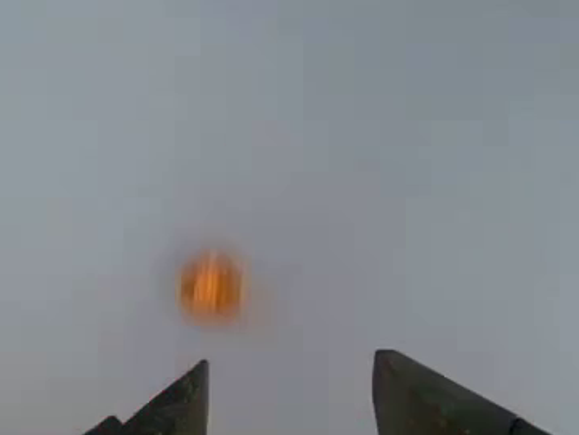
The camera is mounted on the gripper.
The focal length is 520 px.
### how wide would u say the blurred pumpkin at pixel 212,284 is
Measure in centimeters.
2.4 centimeters

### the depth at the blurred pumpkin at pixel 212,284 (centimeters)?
18.4 centimeters

